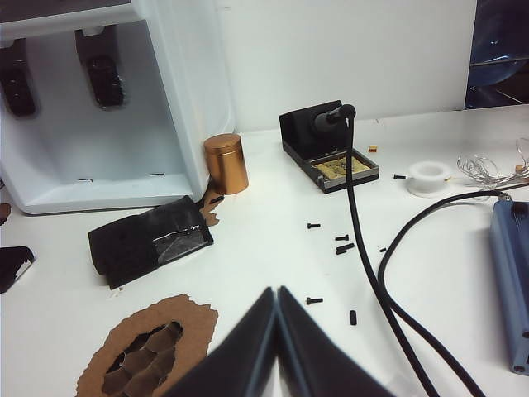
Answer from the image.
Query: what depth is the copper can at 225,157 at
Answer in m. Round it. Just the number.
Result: 0.45
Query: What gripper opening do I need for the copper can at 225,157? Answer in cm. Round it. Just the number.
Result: 4
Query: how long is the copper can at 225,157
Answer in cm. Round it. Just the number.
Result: 7
